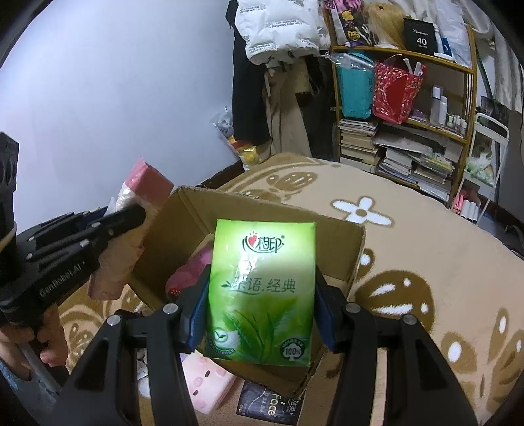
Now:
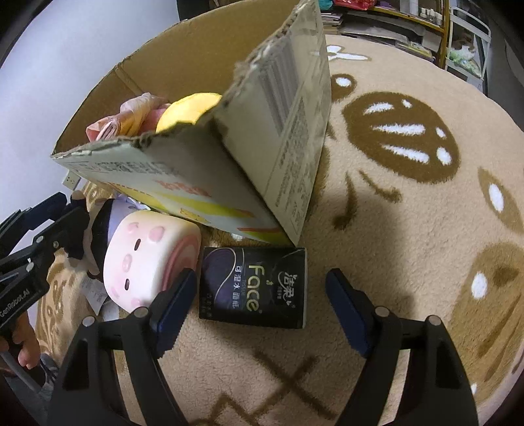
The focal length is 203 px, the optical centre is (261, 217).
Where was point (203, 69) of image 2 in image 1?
hidden
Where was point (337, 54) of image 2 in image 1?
[368, 213]
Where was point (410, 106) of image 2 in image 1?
[409, 284]
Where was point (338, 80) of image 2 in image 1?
[361, 258]
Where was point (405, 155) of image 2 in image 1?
hidden
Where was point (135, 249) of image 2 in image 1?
[206, 375]
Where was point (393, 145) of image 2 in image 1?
hidden
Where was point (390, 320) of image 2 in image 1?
on the gripper
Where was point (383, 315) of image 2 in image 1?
on the gripper
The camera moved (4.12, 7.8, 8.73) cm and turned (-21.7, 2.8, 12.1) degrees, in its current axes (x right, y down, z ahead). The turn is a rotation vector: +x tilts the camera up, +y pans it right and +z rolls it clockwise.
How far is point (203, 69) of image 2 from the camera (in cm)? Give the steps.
Match in image 1: hidden, so can't triangulate
Estimated depth: about 15.7 cm
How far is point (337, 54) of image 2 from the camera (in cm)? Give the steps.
Match in image 1: (368, 213)
Lens distortion: too large to triangulate
Estimated depth: about 20.7 cm
